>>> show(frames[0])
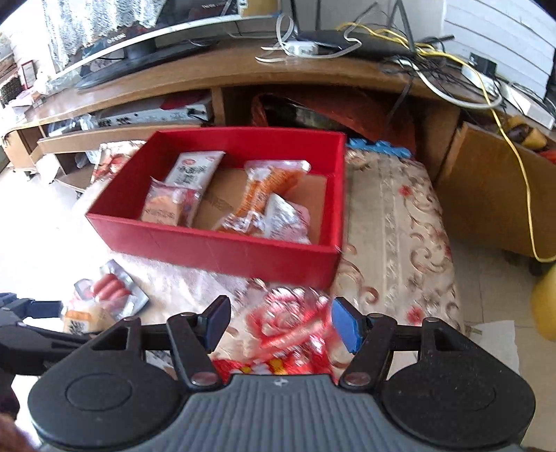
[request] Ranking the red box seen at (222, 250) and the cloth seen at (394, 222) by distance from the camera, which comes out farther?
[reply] the cloth
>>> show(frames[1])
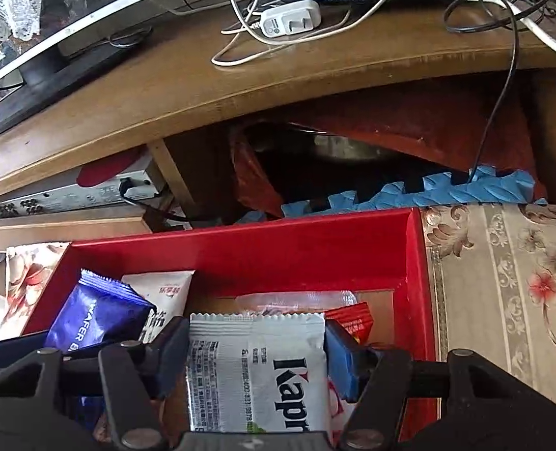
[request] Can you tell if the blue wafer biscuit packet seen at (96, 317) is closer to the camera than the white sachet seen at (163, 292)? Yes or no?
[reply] yes
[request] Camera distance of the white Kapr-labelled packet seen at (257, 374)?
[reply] 5.0 inches
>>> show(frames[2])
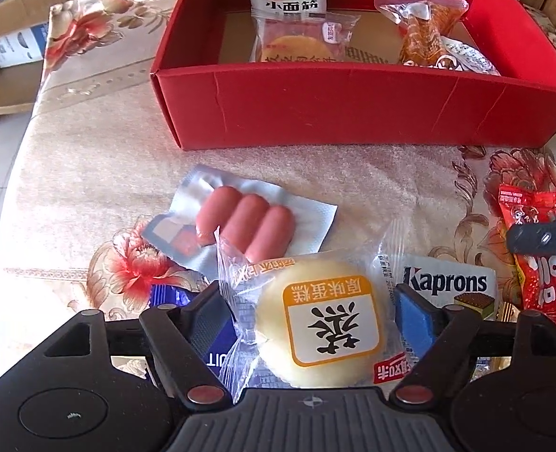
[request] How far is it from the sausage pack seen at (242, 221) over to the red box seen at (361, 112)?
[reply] 3.6 inches
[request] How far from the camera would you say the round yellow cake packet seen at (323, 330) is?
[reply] 4.5 inches
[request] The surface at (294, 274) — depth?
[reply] 5.0 inches
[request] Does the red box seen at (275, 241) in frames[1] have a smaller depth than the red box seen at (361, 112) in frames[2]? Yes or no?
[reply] no
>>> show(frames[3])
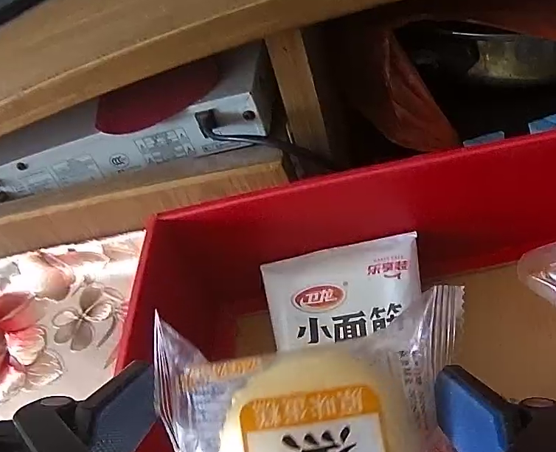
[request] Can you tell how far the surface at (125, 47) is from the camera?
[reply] 9.8 inches
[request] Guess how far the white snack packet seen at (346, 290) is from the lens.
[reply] 9.3 inches
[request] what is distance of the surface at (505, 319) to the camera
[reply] 9.1 inches
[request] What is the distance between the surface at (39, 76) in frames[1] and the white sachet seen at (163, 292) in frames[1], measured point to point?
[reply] 23.2 inches
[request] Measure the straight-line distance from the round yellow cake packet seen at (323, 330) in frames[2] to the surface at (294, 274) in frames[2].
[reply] 0.9 inches
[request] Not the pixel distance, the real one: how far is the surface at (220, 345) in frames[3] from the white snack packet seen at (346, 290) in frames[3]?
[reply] 2.7 inches
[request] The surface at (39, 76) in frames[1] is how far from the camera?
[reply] 23.1 inches
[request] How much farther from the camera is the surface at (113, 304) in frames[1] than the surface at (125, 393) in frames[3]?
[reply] 2.6 inches
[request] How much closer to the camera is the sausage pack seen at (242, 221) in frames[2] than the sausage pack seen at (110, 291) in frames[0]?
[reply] 1.9 inches
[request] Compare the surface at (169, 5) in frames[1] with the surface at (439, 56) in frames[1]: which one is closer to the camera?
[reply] the surface at (439, 56) in frames[1]
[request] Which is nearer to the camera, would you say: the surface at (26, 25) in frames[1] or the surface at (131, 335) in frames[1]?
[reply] the surface at (131, 335) in frames[1]
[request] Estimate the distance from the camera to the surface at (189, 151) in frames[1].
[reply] 14.0 inches
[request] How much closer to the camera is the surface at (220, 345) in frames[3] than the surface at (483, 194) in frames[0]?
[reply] 3.4 inches
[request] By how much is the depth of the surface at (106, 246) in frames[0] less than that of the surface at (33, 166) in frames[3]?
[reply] 2.4 inches
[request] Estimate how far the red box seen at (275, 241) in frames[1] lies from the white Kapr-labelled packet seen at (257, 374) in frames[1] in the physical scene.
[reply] 5.2 inches
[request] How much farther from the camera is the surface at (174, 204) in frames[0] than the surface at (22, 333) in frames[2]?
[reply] 4.0 inches
